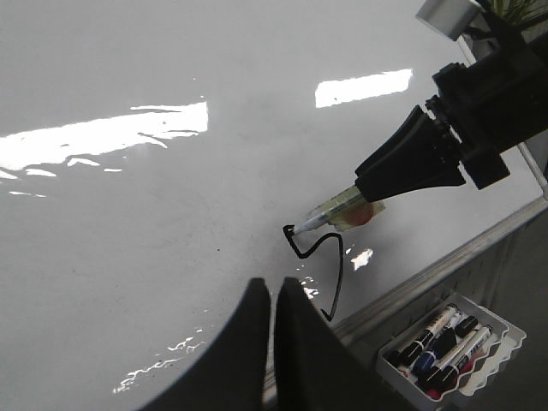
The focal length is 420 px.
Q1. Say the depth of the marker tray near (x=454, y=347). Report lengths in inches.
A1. 21.0

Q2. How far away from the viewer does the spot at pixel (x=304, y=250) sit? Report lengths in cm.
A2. 34.9

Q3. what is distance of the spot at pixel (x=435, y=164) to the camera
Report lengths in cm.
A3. 28.3

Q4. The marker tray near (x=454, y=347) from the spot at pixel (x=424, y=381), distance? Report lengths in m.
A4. 0.068

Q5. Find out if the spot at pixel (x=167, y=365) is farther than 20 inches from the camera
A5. no

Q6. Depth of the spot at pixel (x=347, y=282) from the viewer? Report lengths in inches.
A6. 14.3

